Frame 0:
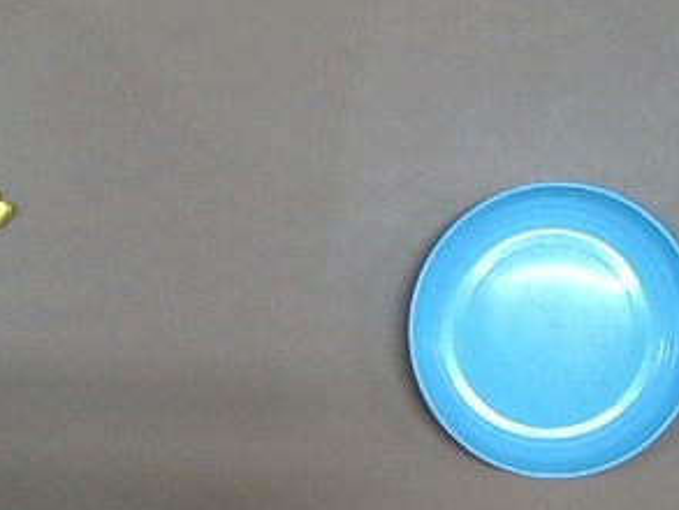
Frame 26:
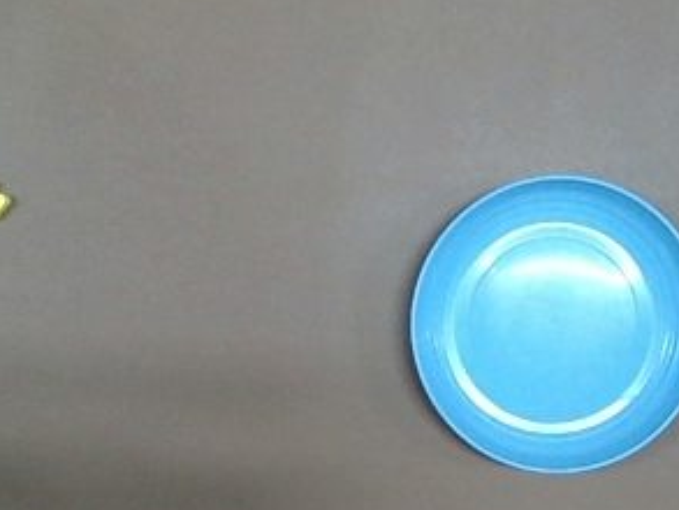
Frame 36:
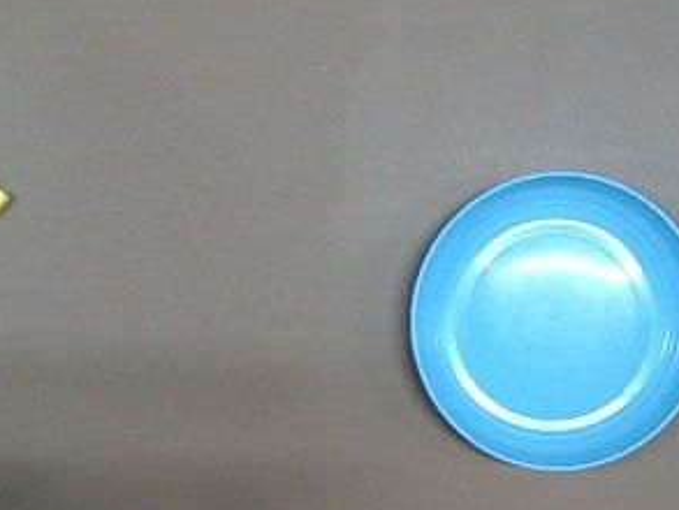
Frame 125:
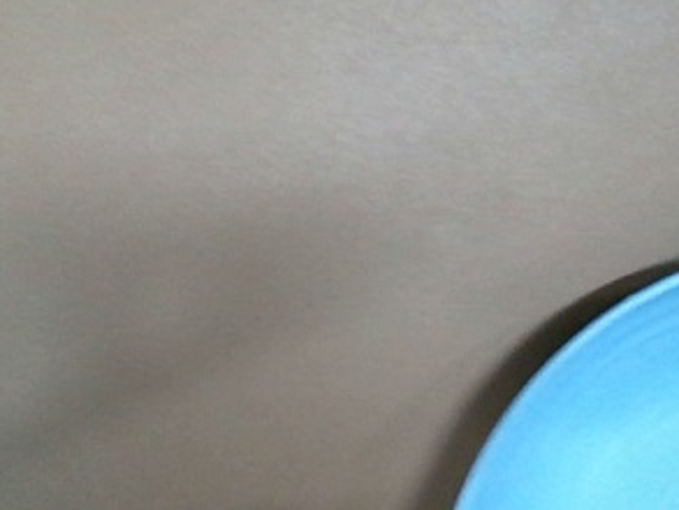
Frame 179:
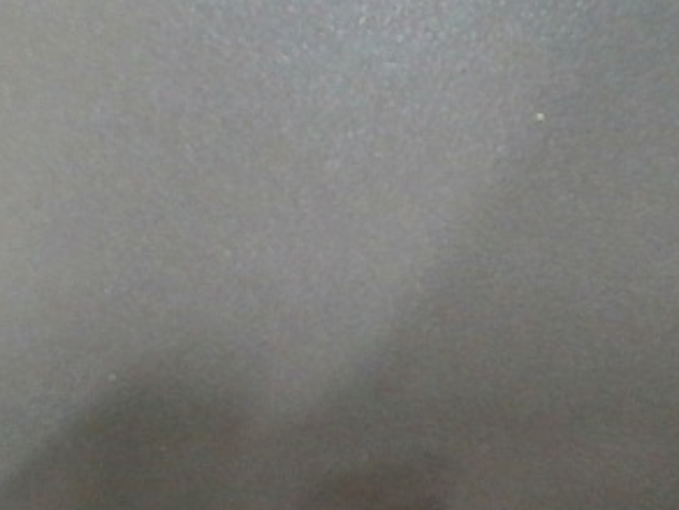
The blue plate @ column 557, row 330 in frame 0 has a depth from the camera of 60.4 cm.
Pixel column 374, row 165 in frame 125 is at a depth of 24.2 cm.
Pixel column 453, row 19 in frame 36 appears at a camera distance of 61.1 cm.
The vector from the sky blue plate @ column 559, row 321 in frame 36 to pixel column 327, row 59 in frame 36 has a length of 23.6 cm.
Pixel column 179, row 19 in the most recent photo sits 13.7 cm from the camera.
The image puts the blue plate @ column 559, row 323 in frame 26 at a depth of 60.0 cm.
